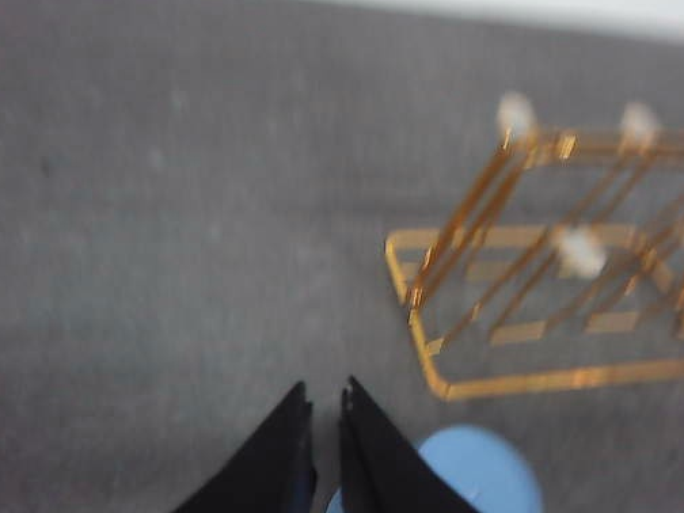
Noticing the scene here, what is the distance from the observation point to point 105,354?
0.380 m

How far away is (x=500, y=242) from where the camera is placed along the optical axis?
517 mm

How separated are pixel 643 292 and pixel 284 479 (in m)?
0.505

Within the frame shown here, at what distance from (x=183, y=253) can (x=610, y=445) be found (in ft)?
1.061

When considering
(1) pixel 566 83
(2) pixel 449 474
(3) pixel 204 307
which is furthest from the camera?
(1) pixel 566 83

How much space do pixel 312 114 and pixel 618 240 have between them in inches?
11.55

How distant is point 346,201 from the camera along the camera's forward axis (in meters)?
0.505

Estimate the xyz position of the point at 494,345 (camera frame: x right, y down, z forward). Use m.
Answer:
(0.112, 0.065, 0.455)

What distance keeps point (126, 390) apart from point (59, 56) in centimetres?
31.6

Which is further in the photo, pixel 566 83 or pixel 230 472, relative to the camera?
pixel 566 83

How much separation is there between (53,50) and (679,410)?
57.6 cm

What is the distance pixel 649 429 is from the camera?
0.443 m

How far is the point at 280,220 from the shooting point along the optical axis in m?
0.477

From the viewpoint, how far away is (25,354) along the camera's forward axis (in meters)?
0.368

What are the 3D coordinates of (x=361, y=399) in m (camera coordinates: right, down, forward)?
(0.004, 0.026, 0.114)

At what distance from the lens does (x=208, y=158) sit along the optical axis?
0.497 meters

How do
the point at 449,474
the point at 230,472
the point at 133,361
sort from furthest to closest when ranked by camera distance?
the point at 133,361 > the point at 449,474 > the point at 230,472

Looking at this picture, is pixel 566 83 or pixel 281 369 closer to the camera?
pixel 281 369

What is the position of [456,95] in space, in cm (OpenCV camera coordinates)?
(11.6, -16.3, 62.7)

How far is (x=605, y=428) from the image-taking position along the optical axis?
43.5 cm

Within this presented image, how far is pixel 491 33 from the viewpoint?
722 mm

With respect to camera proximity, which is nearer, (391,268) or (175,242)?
(175,242)

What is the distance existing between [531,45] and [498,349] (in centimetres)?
42.8
